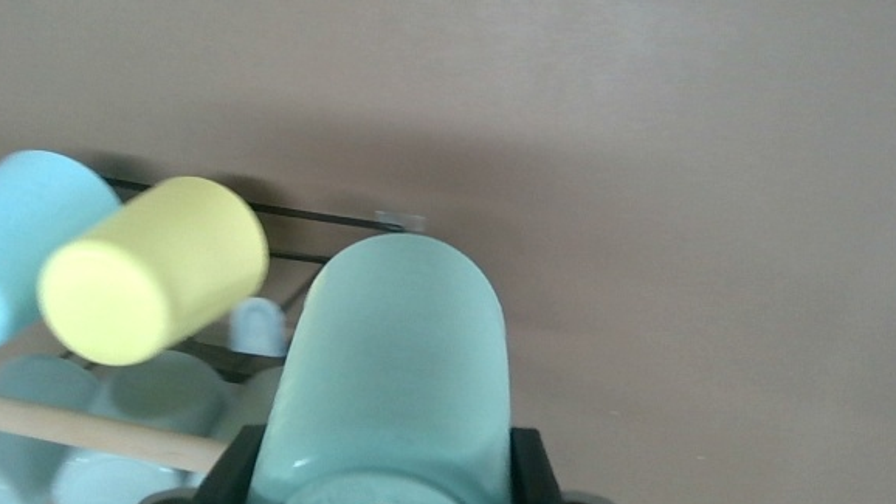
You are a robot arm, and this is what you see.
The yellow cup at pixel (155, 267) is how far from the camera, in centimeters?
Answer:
Around 25.2 cm.
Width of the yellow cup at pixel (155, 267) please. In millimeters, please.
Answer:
Around 66 mm.
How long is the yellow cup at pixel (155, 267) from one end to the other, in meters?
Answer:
Around 0.104 m.
